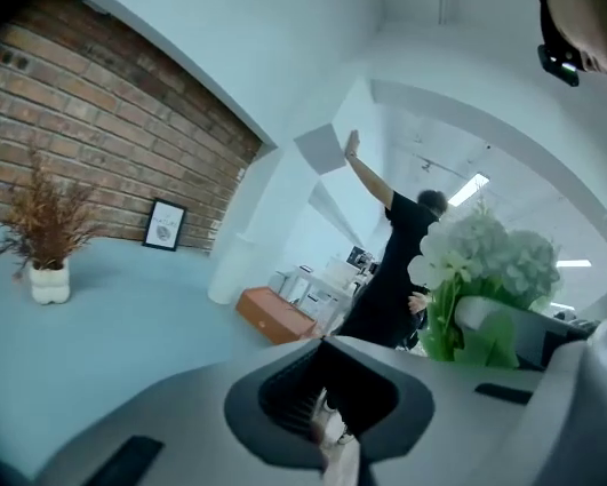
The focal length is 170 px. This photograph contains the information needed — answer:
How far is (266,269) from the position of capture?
3.793 ft

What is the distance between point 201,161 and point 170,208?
24.5cm

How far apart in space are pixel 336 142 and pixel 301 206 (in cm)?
47.0

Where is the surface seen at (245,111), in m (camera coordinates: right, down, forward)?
(-0.249, -0.541, 0.612)

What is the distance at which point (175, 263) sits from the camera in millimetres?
616

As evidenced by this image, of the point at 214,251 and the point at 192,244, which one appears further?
the point at 214,251

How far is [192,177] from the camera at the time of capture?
698mm

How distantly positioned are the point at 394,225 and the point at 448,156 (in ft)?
7.517

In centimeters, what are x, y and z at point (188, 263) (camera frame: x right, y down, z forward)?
(-49.6, 8.3, 67.6)

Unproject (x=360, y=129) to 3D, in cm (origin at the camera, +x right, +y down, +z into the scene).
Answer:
(37.0, -77.5, 102.1)

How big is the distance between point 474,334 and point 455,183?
3.673 m

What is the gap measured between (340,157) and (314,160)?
160mm

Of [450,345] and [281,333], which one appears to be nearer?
[450,345]

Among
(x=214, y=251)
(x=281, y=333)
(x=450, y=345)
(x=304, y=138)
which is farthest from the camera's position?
(x=214, y=251)

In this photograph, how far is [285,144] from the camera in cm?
83.7

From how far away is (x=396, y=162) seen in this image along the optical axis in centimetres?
288.4

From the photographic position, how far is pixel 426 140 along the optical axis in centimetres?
192.6

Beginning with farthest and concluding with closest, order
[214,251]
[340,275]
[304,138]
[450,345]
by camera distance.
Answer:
1. [340,275]
2. [214,251]
3. [304,138]
4. [450,345]

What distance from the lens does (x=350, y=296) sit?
4.625 feet

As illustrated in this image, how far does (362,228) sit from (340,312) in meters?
2.203

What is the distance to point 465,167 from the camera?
1.892 m

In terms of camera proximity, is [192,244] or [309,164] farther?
[309,164]

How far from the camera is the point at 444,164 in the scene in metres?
2.141
